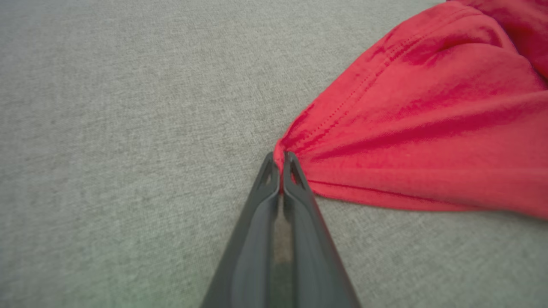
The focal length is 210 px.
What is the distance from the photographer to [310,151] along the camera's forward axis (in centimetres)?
10.2

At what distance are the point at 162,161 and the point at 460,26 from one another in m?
0.205

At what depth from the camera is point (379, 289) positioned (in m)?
0.073

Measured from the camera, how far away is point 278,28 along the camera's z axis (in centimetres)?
15.4

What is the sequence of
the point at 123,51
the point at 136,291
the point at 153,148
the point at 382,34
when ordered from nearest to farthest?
the point at 136,291 < the point at 153,148 < the point at 123,51 < the point at 382,34

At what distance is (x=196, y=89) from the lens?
0.113 m

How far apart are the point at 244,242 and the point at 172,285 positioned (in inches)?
1.21

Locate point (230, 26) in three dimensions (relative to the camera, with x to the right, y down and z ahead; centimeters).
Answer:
(-3.1, -8.8, 15.1)

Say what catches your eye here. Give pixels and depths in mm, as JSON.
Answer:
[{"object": "stitched hem", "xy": [342, 106], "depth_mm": 117}]

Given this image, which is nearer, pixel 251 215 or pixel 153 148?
pixel 251 215

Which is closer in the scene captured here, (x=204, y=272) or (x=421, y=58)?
(x=204, y=272)

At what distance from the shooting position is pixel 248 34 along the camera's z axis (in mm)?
146

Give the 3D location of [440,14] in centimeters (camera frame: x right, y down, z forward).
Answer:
(12.1, -9.5, 14.4)

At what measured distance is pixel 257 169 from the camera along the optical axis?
91 mm

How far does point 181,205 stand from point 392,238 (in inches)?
3.33

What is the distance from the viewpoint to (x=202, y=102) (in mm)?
108

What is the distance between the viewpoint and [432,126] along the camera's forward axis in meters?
0.112

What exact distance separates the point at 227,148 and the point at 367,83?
0.094 metres
